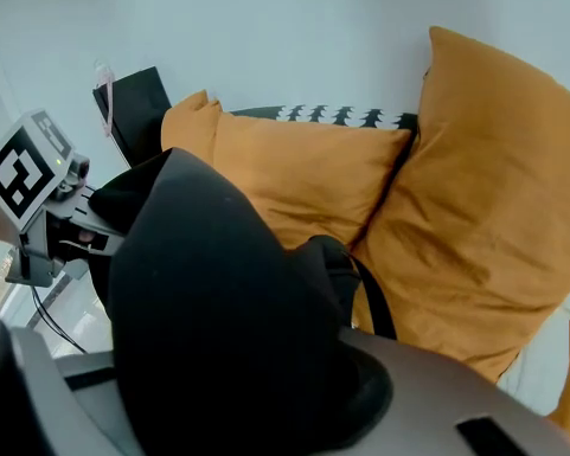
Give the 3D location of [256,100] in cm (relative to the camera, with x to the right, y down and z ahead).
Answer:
(-8.9, -39.6, 48.0)

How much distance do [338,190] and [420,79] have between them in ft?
0.851

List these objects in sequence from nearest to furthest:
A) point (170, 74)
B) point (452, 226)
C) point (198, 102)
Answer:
1. point (452, 226)
2. point (198, 102)
3. point (170, 74)

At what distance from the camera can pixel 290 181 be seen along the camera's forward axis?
0.321 meters

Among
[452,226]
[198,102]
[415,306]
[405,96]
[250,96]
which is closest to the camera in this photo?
[452,226]

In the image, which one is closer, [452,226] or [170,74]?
[452,226]

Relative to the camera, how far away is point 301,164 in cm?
30.3

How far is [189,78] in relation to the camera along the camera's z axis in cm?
58.1

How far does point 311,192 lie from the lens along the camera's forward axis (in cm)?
30.6

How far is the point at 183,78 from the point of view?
0.603 metres

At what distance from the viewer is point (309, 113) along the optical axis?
370mm

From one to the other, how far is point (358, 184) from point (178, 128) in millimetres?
708

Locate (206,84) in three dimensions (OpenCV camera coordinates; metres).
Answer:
(-0.306, -0.555, 0.550)

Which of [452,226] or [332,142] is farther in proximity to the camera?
[332,142]

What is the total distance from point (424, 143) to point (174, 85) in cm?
107.3

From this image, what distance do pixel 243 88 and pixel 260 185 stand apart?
0.378 meters

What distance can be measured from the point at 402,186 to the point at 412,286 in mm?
140

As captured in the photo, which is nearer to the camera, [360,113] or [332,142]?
[332,142]

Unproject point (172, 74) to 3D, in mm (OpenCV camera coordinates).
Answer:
(-550, -743, 618)

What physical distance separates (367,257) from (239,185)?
31.8 centimetres

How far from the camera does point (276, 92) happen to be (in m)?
0.422

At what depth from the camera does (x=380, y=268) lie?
241 millimetres

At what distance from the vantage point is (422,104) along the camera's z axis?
18.9 centimetres
